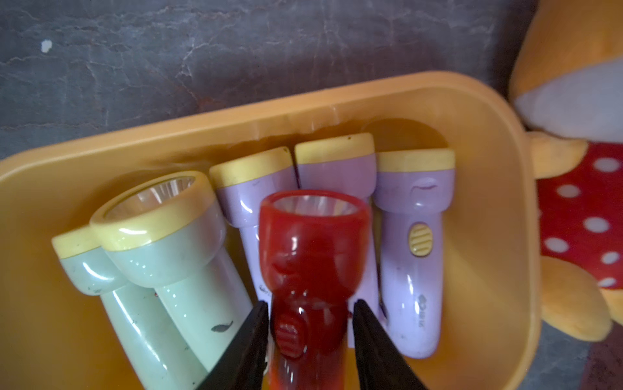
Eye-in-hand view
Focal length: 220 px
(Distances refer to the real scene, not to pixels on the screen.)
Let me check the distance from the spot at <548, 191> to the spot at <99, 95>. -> roughly 28.4cm
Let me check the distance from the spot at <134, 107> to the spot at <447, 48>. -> roughly 21.7cm
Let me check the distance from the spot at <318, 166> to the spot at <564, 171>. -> roughly 14.8cm
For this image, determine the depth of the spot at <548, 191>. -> roughly 13.3cm
